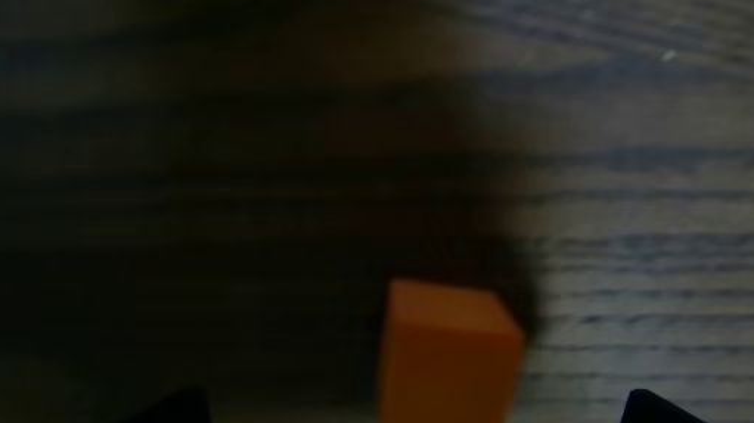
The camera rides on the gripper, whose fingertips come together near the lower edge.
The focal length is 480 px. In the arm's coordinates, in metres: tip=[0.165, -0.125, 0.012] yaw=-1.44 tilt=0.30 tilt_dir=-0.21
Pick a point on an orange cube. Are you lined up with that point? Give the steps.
Orange cube: pixel (453, 336)
Spot straight below the gripper: (411, 418)
Gap right in the picture ≈ 0.008 m
Gap up in the picture ≈ 0.018 m
Picture right, in the arm's axes = (cos(yaw), sin(yaw)) = (cos(-1.44), sin(-1.44)) = (0.130, -0.991)
Picture up, in the arm's axes = (-sin(yaw), cos(yaw)) = (0.991, 0.130)
Move = gap right × picture right + gap up × picture up = 0.008 × (0.130, -0.991) + 0.018 × (0.991, 0.130) = (0.019, -0.006) m
Target = tip + move = (0.165, -0.125) + (0.019, -0.006) = (0.184, -0.131) m
Length of the move = √(0.019² + (-0.006)²) = 0.01992 m
Lined up (within 0.02 m)? 0.01992 < 0.02, so yes
